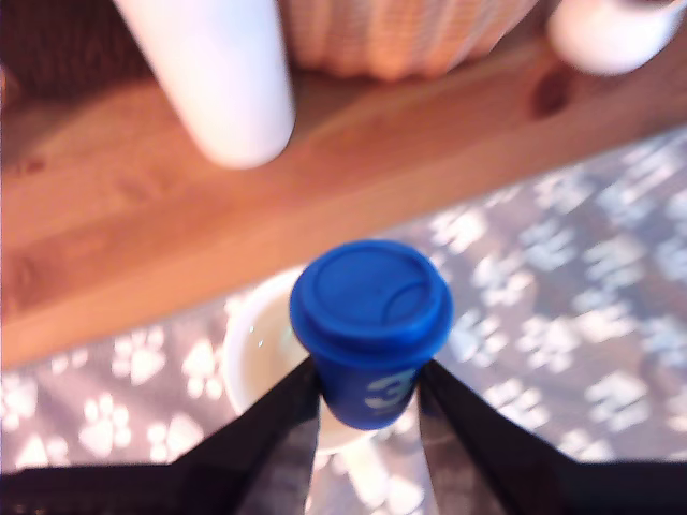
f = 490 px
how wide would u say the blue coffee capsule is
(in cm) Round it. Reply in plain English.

Just about 3 cm.

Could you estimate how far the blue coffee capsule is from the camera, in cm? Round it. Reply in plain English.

It's 9 cm away.

